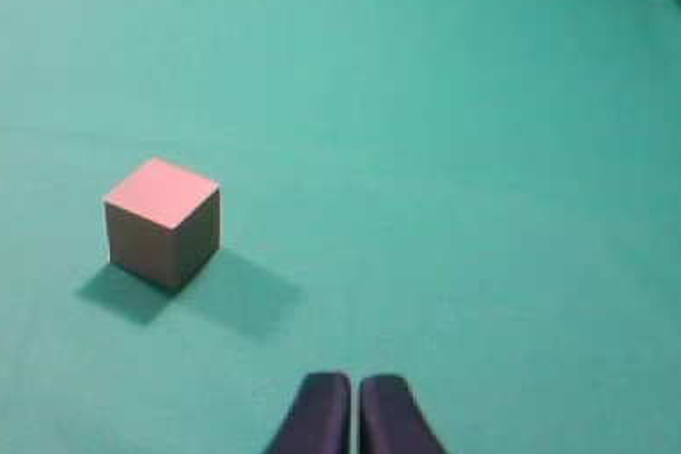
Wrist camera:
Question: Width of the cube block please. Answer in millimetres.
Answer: Roughly 46 millimeters

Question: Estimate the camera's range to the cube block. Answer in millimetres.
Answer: Roughly 297 millimeters

